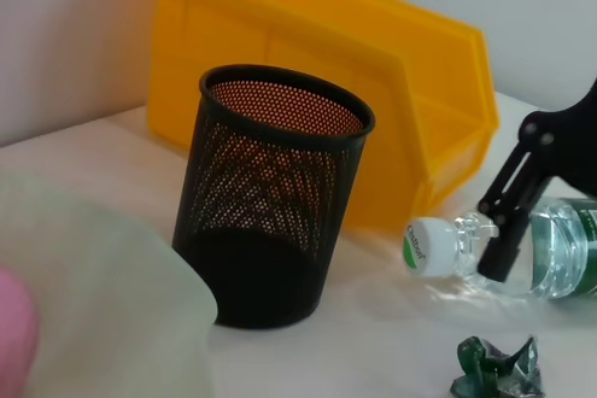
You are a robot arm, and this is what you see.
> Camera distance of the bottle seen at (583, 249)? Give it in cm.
41.3
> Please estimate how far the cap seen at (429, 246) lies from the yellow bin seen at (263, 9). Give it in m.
0.166
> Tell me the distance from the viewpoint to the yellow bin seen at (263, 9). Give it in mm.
423
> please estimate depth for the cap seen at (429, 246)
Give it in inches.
15.0
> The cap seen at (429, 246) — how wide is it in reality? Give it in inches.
1.2
